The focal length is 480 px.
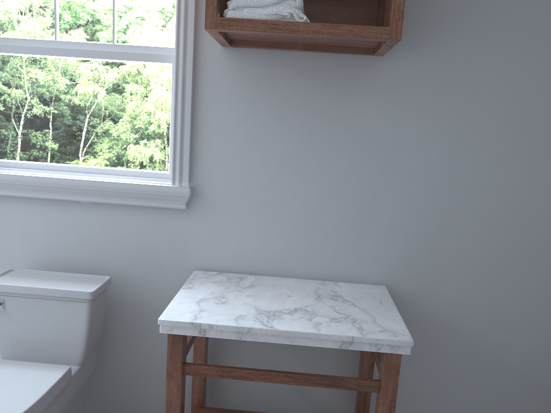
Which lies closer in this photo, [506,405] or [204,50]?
[204,50]

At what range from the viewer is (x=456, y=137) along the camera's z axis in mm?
1940

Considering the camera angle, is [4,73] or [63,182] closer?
[63,182]

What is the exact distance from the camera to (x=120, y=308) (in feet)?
7.04

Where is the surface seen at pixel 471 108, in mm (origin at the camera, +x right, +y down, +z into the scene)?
(786, -395, 1917)

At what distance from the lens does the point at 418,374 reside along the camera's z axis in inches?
83.4

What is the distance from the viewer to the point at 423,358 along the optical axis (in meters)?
2.10

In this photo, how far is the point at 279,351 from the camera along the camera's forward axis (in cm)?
214

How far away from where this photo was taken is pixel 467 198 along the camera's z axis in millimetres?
1977

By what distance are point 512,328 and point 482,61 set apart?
113cm

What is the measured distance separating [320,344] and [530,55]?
1385mm

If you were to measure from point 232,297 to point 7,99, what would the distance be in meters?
13.4

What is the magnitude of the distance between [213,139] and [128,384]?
3.94 ft

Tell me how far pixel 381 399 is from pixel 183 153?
47.5 inches

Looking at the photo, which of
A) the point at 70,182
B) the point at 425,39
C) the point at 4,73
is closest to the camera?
the point at 425,39

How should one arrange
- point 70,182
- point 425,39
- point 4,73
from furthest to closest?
point 4,73
point 70,182
point 425,39

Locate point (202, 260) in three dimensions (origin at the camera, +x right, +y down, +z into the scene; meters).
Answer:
(-0.32, 0.23, 2.09)

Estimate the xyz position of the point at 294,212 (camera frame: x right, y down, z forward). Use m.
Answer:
(0.08, 0.03, 2.03)

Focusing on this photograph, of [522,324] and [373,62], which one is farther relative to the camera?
[522,324]

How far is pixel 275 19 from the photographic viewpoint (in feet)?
5.20

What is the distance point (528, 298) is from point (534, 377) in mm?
369

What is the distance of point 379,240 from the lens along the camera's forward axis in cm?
203

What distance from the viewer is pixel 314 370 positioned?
7.03ft
